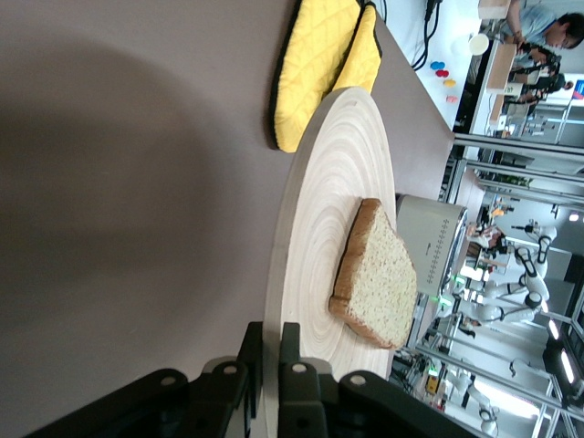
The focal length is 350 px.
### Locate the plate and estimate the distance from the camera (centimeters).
[320, 237], 23.9 centimeters

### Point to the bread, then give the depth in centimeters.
[380, 277], 29.6 centimeters

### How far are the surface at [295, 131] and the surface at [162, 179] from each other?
~19.0 centimeters

